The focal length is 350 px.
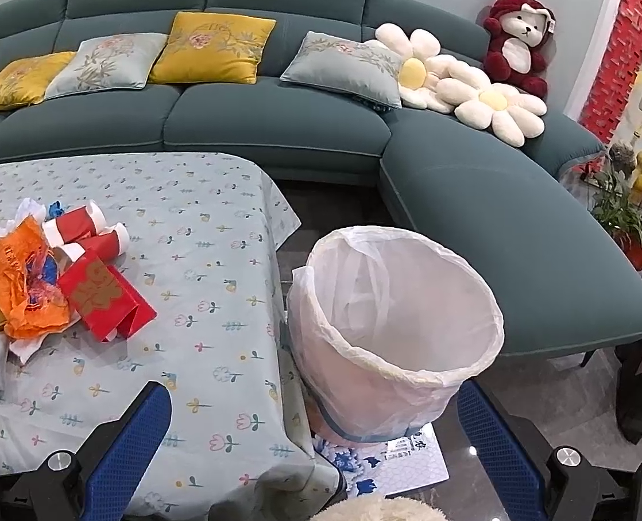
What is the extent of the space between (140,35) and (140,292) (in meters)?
1.293

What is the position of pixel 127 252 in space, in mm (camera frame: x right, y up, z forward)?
(-238, 13, 394)

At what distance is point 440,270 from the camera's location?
48.4 centimetres

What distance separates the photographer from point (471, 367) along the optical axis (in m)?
0.325

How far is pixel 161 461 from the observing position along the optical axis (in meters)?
0.229

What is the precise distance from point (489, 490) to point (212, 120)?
122.1 cm

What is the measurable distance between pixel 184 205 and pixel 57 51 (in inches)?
55.37

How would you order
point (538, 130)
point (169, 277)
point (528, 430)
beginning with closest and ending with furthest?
point (528, 430) → point (169, 277) → point (538, 130)

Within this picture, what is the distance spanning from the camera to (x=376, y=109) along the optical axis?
3.857ft

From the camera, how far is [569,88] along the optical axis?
1309 mm

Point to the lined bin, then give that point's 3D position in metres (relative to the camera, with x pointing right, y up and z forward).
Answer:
(395, 342), at (0.121, -0.131, 0.558)

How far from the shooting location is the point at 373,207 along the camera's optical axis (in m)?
1.409

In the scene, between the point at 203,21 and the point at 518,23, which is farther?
the point at 518,23

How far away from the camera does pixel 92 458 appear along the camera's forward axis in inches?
2.53

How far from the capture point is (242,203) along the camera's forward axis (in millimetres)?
512

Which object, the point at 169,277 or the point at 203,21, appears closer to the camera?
the point at 169,277

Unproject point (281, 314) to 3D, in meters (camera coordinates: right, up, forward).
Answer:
(-0.047, -0.063, 0.413)

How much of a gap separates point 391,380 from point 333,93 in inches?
42.72
